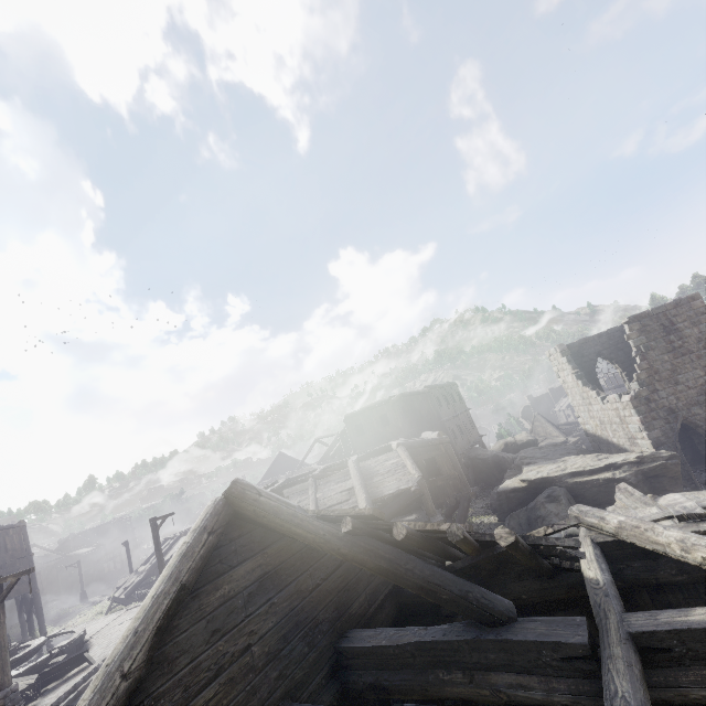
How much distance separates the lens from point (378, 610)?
25.2 feet

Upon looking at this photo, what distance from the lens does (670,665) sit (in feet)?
13.6

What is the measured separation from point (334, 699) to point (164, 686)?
3.19 metres

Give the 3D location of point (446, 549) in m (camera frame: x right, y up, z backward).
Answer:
(1.61, -3.39, -6.08)

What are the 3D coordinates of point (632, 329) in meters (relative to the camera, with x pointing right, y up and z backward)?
(15.10, 1.28, -19.06)

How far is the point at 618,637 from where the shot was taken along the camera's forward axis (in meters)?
4.26

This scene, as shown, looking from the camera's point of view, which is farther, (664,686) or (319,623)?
(319,623)

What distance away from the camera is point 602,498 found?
54.4ft

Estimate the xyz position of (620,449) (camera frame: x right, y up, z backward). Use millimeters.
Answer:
(15630, -5640, -20625)

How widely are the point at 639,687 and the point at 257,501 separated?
16.1 feet

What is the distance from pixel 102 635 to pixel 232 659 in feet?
68.9

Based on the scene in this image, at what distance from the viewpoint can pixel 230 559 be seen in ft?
17.6

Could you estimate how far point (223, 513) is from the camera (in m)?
5.31

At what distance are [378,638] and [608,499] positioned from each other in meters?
15.6

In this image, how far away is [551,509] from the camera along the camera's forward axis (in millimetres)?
15969

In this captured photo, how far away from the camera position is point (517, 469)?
24.0 m

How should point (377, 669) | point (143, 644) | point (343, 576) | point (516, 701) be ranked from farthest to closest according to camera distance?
point (343, 576) > point (377, 669) > point (516, 701) > point (143, 644)

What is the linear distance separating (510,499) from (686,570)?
13648 millimetres

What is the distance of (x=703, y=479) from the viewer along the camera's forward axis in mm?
18500

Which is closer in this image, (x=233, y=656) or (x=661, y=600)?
(x=233, y=656)

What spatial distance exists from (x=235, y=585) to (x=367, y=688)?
293 cm

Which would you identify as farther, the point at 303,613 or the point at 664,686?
the point at 303,613

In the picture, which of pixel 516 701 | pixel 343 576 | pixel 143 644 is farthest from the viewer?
pixel 343 576
